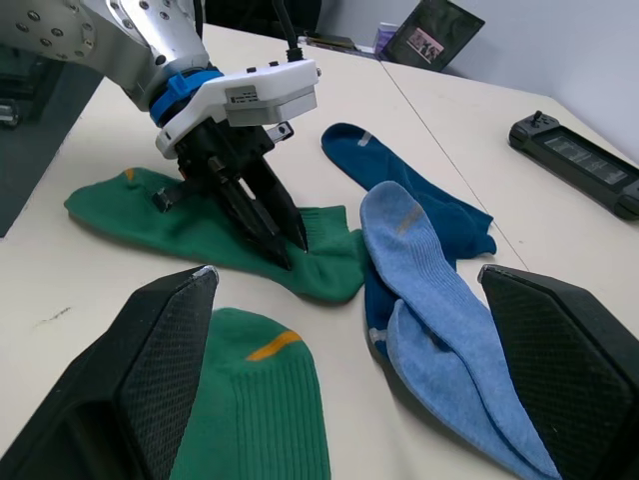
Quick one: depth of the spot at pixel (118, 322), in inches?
2.7 inches

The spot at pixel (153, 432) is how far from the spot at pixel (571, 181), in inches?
23.5 inches

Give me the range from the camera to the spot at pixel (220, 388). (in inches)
7.8 inches

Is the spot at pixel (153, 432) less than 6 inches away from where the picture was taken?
yes

